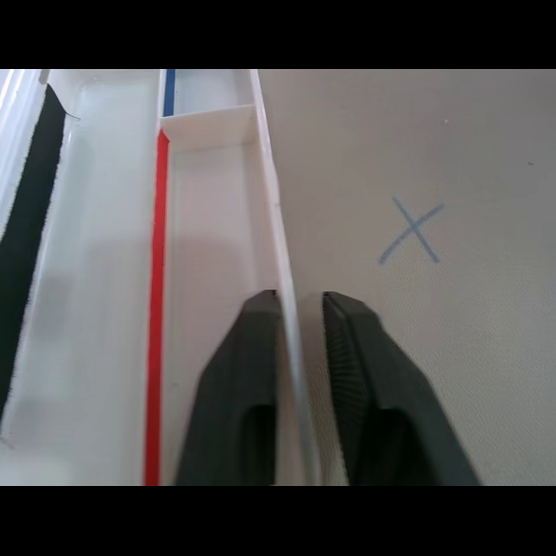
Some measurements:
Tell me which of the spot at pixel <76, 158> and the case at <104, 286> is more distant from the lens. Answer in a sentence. Of the spot at pixel <76, 158> and the case at <104, 286>, the one farther from the camera is the spot at pixel <76, 158>.
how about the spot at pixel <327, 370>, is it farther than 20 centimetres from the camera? no
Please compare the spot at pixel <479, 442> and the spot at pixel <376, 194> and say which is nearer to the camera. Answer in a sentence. Between the spot at pixel <479, 442> and the spot at pixel <376, 194>, the one closer to the camera is the spot at pixel <479, 442>.
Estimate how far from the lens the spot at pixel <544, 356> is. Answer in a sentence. The distance between the lens and the spot at pixel <544, 356> is 9.6 centimetres.
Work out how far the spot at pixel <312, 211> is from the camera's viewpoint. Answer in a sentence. The camera depth at the spot at pixel <312, 211> is 11.7 centimetres.
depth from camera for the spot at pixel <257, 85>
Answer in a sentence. From the viewpoint of this photo, the spot at pixel <257, 85> is 13.5 centimetres away.
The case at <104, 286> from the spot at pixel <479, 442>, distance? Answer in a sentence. The distance separating the case at <104, 286> and the spot at pixel <479, 442> is roughly 11.9 centimetres.
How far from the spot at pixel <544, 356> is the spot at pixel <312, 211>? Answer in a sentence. Measured in 3D, the distance from the spot at pixel <312, 211> to the spot at pixel <544, 356> is 8.1 centimetres.
